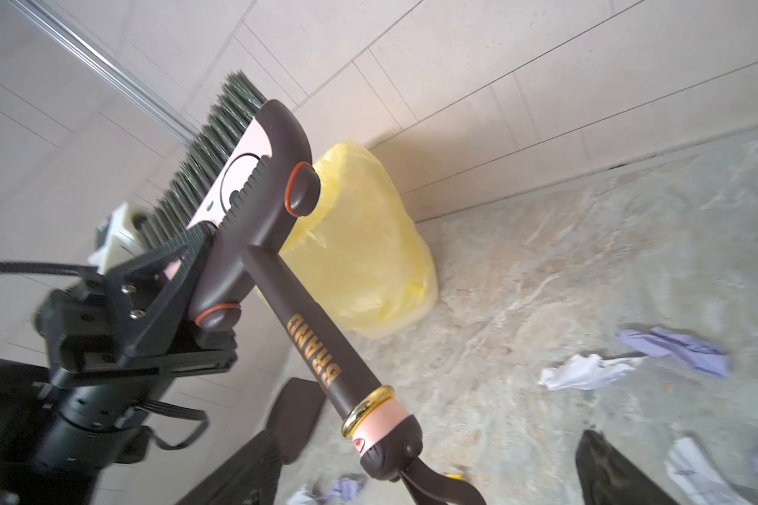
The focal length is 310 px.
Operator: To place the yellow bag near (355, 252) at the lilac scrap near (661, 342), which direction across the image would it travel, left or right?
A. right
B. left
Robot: A. right
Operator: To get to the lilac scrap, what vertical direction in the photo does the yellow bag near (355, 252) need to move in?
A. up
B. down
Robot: B. down
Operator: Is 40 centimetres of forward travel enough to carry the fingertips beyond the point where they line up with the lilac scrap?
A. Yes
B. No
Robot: A. Yes
